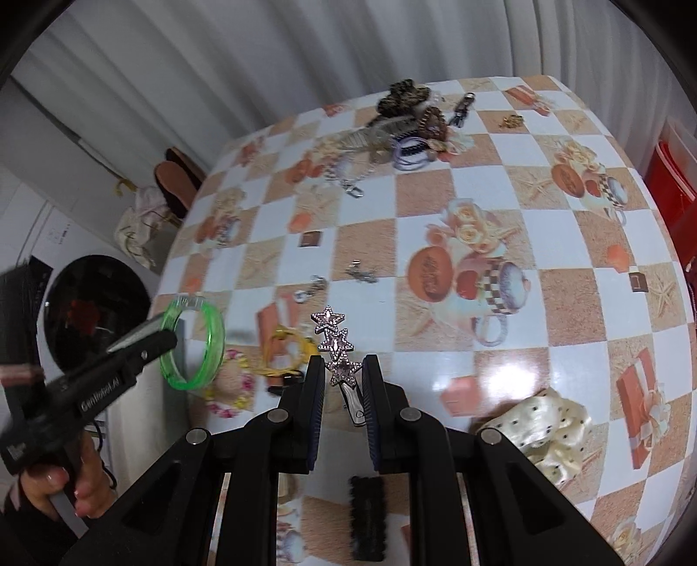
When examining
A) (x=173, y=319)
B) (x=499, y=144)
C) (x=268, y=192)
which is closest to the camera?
(x=173, y=319)

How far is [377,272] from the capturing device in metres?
0.24

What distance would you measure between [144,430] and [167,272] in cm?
26.2

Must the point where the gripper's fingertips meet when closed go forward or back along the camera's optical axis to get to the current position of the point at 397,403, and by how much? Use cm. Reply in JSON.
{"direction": "back", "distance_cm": 4.5}

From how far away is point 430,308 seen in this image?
0.21 m

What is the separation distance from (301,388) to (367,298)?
148 mm

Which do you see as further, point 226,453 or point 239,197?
point 239,197

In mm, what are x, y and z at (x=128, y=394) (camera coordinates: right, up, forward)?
(-343, -157, 310)

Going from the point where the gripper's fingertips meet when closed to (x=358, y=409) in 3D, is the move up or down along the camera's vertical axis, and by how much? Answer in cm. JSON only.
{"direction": "down", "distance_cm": 1.9}

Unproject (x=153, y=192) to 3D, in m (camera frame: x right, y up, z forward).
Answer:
(-0.688, 0.385, 0.751)

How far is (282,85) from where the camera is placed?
521 mm

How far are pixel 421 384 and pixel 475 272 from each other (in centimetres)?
10.3

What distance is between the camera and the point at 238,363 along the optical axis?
0.856 ft

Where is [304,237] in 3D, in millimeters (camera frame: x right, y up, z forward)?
(-41, 67, 294)

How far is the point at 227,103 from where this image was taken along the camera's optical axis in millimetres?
544

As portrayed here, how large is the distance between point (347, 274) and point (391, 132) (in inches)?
7.54

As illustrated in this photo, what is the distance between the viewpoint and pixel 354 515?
16.2 cm

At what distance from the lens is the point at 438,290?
213 millimetres

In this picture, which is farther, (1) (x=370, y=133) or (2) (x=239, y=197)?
(2) (x=239, y=197)

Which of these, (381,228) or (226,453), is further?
(381,228)

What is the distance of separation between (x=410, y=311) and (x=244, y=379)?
17.3 cm

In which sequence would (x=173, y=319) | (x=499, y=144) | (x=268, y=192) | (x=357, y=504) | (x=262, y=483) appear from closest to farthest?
1. (x=262, y=483)
2. (x=357, y=504)
3. (x=173, y=319)
4. (x=499, y=144)
5. (x=268, y=192)

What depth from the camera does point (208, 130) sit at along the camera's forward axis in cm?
65.4

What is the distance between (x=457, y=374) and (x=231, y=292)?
25.9 centimetres

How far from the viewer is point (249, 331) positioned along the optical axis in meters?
0.27

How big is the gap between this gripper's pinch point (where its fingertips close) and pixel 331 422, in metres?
0.10

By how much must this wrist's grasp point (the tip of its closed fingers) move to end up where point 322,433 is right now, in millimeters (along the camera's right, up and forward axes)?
(-17, -77, 73)
